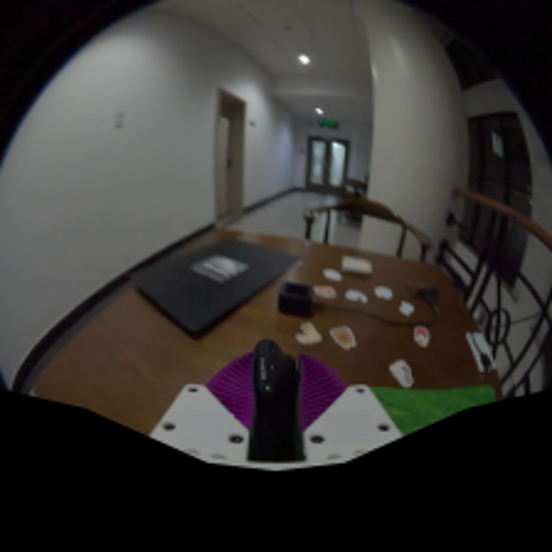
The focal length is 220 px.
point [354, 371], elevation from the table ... 0 millimeters
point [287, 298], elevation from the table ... 27 millimeters
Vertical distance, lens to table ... 212 millimeters
